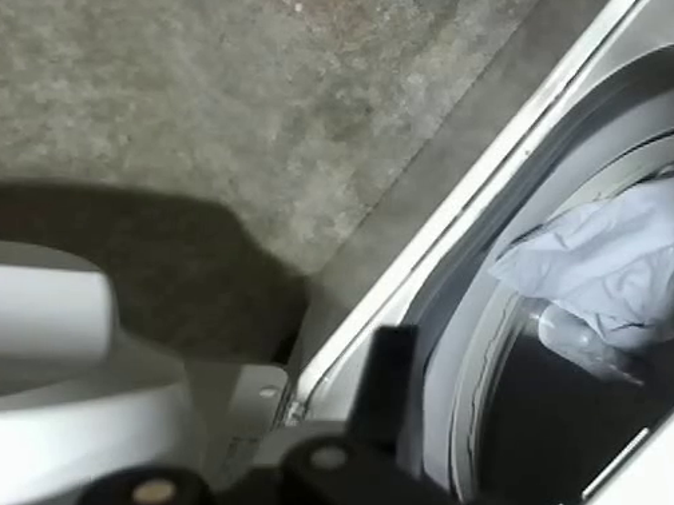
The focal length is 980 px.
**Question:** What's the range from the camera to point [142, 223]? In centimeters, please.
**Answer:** Around 138.5 cm

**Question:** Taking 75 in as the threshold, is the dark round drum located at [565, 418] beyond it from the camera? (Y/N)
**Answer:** N

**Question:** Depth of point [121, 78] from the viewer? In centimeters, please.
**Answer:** Around 130.6 cm

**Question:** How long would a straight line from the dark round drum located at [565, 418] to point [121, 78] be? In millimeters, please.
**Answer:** Around 705 mm

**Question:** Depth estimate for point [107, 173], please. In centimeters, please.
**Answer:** Around 135.8 cm

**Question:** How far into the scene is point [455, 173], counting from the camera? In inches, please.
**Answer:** Around 39.5 in

